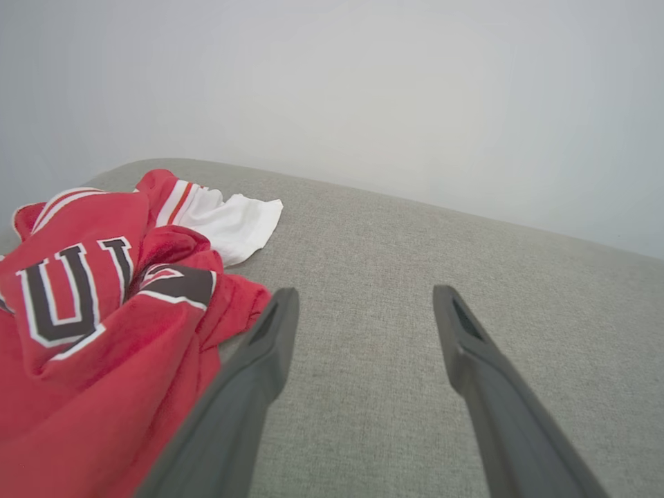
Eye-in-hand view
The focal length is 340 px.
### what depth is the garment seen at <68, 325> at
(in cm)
14.6cm.

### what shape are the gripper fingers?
long and tapered, with blunt tips

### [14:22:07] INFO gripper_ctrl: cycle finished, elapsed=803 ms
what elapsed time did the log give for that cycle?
the log gives an elapsed time of 803 ms.

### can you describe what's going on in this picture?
a crumpled red piece of clothing or fabric with dark, white-outlined lettering lies on the left, with a white sock-like piece with red stripes beside it. the rest of the grey textured surface is empty, with a plain pale wall behind it. two grey gripper fingers reach in from the bottom of the frame.

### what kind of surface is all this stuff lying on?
a grey, fabric-like surface

